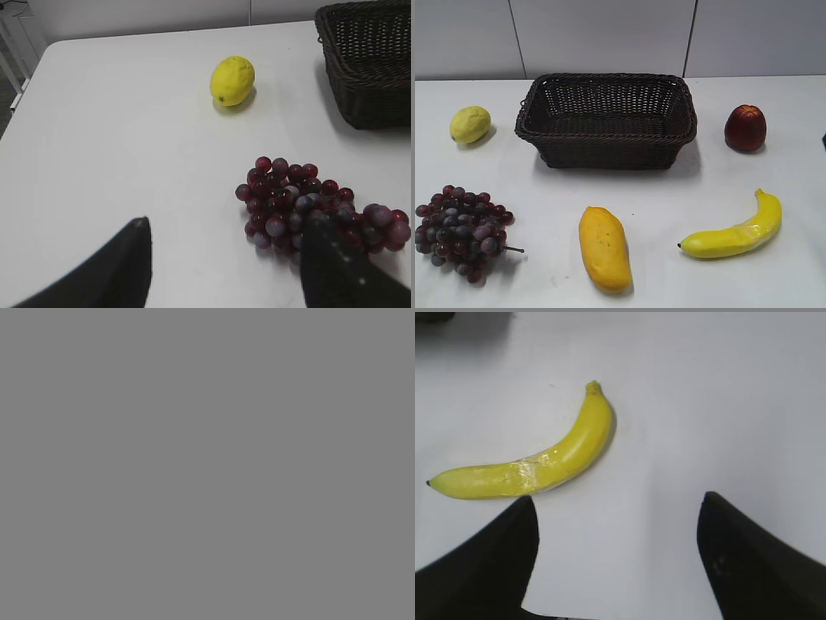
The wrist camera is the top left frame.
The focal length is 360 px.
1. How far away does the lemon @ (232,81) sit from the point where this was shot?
48.0 cm
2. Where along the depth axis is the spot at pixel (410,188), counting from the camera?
39.3 cm
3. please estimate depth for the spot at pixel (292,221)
32.6 cm
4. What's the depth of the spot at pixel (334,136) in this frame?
45.5 cm
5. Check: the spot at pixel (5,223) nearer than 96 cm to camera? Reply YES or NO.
YES
